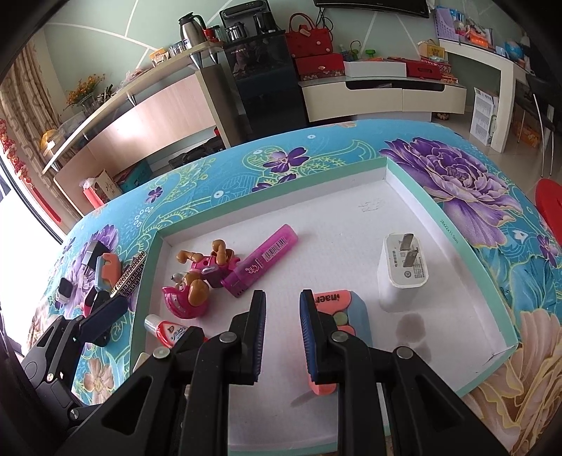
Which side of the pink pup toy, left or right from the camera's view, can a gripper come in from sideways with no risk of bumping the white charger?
left
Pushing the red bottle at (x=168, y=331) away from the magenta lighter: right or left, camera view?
left
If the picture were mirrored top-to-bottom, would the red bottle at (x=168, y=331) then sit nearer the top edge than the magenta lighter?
yes
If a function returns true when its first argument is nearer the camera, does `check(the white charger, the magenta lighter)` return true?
yes
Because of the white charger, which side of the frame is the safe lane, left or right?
left
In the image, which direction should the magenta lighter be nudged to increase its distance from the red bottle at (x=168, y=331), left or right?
right
